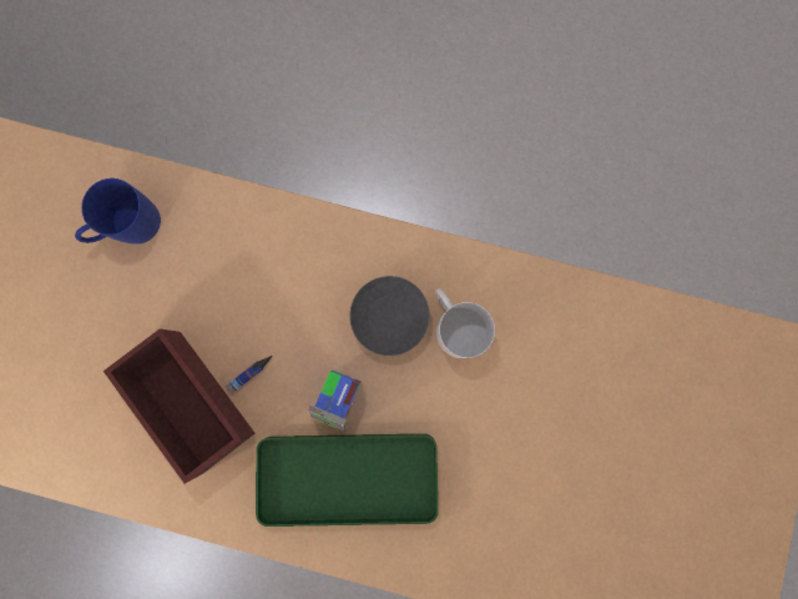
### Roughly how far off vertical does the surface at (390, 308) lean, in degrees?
90 deg

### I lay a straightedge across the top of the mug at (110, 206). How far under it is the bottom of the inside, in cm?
10.9 cm

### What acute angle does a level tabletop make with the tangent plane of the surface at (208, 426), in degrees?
0 deg

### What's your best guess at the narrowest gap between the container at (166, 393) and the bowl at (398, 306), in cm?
24.8 cm

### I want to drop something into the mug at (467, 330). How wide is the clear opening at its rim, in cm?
9.1 cm

